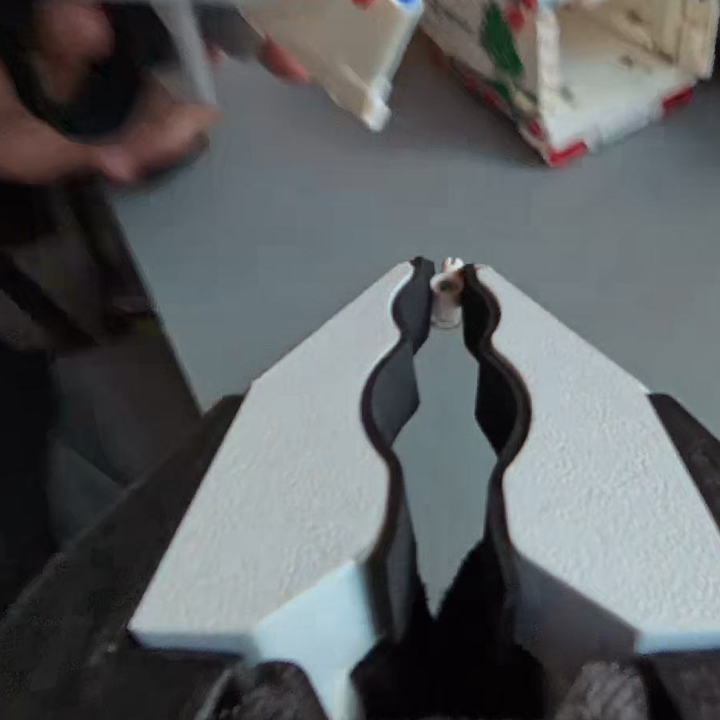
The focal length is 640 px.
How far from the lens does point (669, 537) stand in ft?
0.228

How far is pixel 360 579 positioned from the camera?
0.071 m

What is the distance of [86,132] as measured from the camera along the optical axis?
200 mm

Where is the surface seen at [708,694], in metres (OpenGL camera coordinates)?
(0.032, -0.031, -0.056)

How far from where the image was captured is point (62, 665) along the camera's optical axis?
6.7 centimetres

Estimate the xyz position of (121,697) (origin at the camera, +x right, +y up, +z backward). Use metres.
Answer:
(-0.021, -0.031, -0.064)

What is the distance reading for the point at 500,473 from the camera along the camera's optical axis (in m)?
0.081

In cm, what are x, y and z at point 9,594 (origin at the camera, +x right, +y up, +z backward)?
(-12.7, -8.7, -26.6)

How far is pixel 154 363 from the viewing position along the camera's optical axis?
39.1 centimetres

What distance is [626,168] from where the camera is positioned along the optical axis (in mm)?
237

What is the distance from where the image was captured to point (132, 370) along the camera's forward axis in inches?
15.35

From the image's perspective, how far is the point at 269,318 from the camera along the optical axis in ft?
0.766
